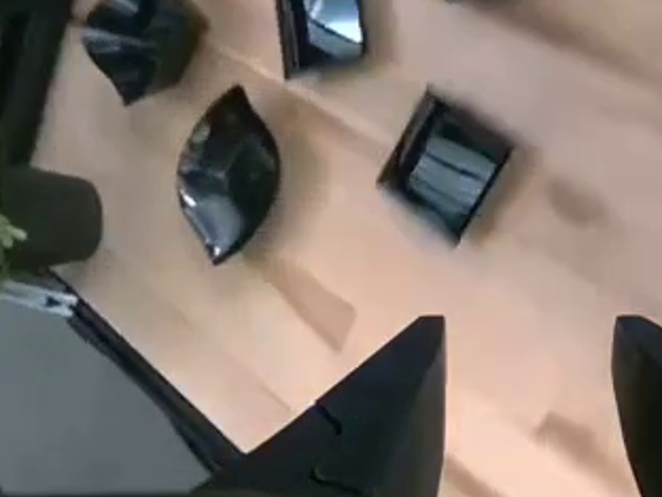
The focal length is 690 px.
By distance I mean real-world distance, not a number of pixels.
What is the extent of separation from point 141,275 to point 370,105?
234mm

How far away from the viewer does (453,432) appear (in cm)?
37.5

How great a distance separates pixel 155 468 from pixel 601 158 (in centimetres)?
39.2

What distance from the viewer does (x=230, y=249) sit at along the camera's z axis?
0.45m

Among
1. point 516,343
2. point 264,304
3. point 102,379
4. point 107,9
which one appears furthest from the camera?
point 102,379

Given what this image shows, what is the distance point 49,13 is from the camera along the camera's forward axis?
58.3cm

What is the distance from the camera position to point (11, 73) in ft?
2.00

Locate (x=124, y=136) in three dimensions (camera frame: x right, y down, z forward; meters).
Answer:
(-0.150, -0.084, 0.550)

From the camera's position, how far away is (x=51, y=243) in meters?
0.55

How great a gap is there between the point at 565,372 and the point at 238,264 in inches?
9.22

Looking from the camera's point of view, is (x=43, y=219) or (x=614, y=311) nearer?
(x=614, y=311)

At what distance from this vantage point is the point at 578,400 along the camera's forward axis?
0.33m

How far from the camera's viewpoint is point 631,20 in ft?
0.99

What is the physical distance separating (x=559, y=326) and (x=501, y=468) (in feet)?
0.28

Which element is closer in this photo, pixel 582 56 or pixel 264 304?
pixel 582 56

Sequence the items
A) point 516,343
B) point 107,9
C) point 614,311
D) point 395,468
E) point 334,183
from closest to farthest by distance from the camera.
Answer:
point 395,468, point 614,311, point 516,343, point 334,183, point 107,9

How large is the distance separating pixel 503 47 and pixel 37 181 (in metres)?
0.36

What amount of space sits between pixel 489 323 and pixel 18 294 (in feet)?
1.31

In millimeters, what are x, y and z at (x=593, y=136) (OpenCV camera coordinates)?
(127, -54, 317)

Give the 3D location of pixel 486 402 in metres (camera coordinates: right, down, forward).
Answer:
(0.083, 0.082, 0.360)

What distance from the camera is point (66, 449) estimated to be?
609 mm

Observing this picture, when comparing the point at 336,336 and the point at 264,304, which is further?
the point at 264,304

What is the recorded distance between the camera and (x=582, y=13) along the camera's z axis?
31.8 centimetres
